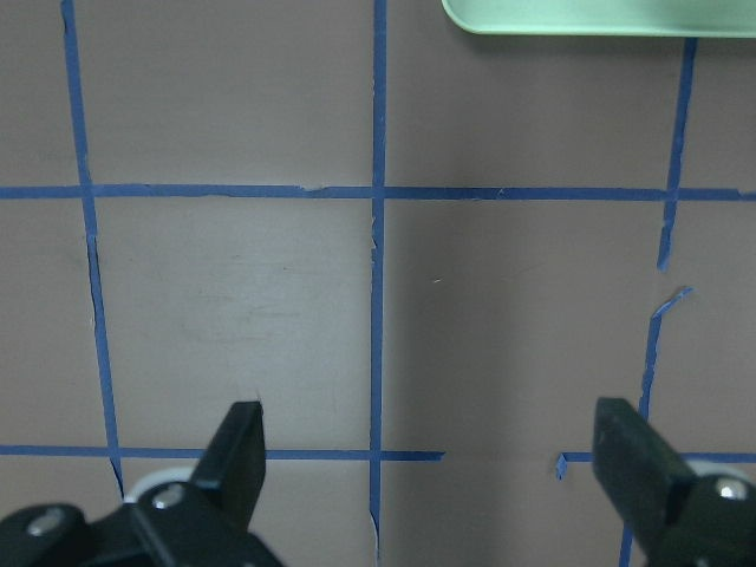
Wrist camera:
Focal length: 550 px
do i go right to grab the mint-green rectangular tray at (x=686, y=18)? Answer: Yes.
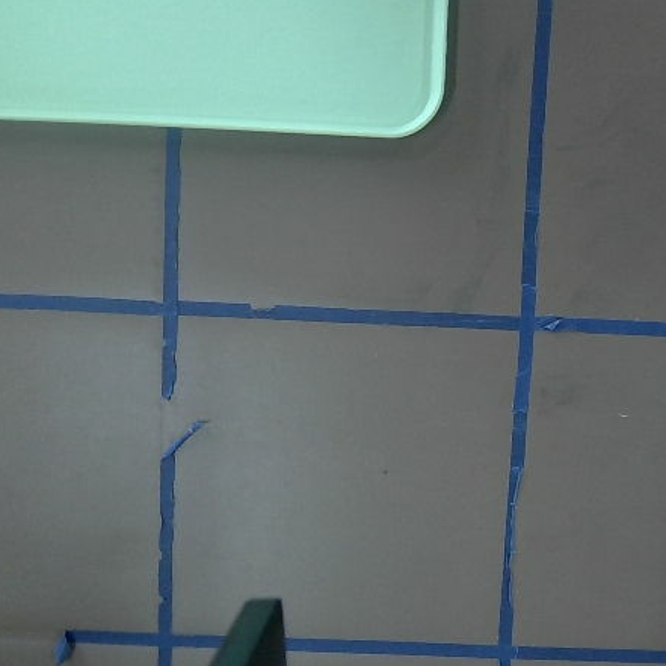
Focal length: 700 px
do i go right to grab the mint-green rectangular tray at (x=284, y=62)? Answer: No.
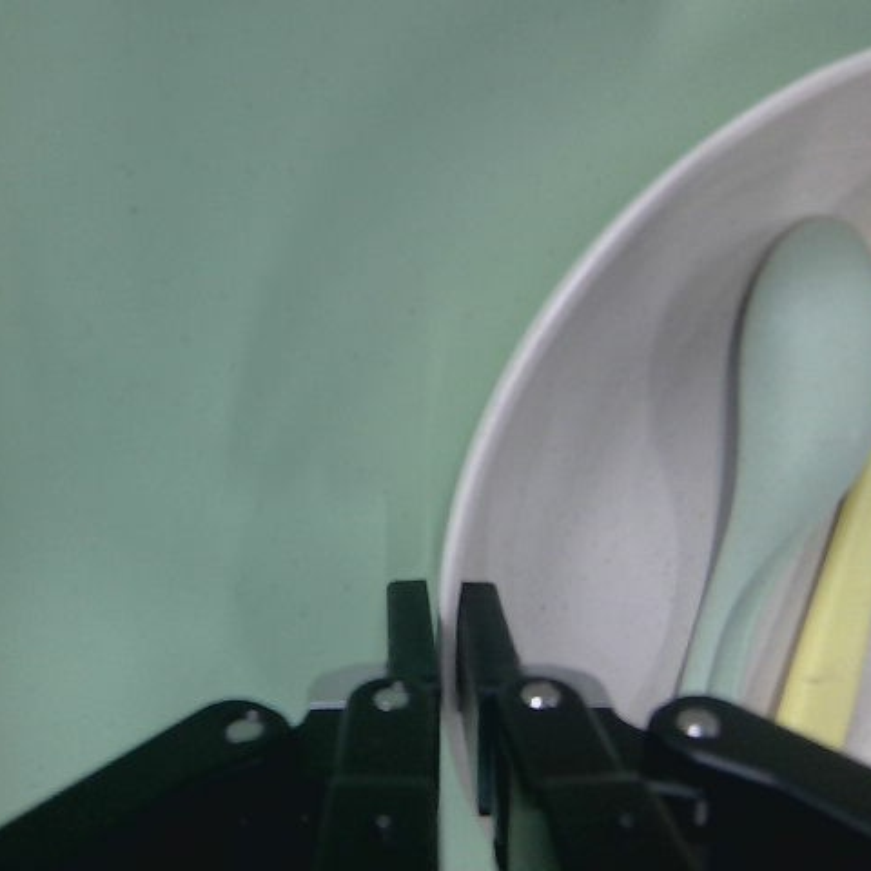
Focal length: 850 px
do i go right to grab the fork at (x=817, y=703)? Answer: Yes.
